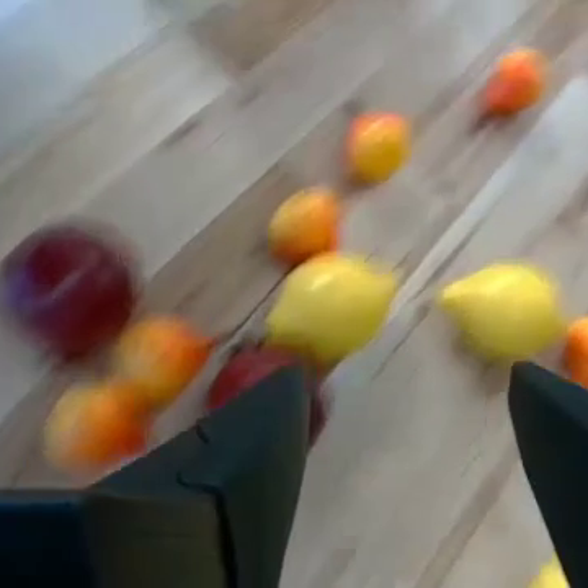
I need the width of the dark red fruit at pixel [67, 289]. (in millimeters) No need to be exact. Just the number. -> 44
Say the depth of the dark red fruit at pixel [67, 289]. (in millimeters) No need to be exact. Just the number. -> 182
